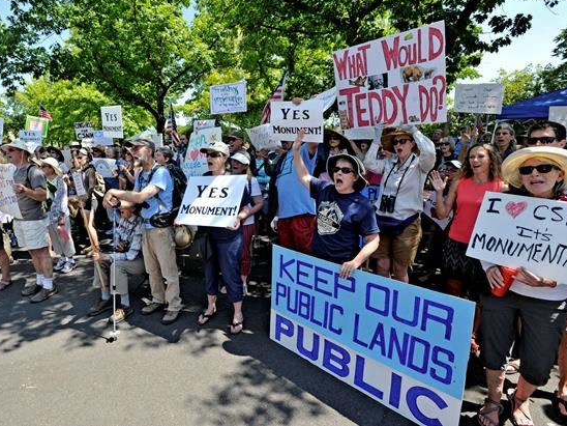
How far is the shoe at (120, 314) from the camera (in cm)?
319.0
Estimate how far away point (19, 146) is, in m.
3.403
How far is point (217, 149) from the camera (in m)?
2.790
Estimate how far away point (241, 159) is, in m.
3.341
